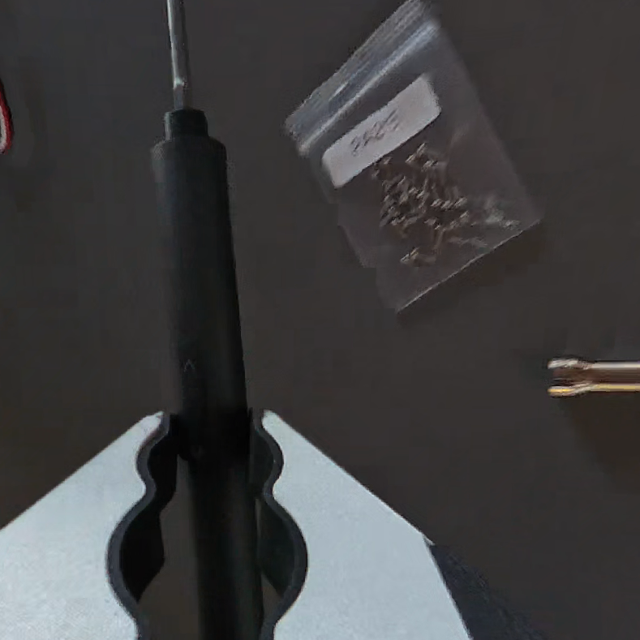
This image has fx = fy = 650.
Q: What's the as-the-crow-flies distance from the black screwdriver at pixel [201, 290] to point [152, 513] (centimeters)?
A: Roughly 5.5 centimeters.
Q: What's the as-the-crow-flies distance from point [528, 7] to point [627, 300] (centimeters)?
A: Roughly 6.8 centimeters.
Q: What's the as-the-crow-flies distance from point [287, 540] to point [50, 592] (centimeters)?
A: Roughly 3.6 centimeters.
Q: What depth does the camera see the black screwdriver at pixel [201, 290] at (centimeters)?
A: Roughly 14.0 centimeters.
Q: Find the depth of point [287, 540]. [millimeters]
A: Roughly 95 millimeters.
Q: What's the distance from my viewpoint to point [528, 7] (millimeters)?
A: Roughly 173 millimeters.
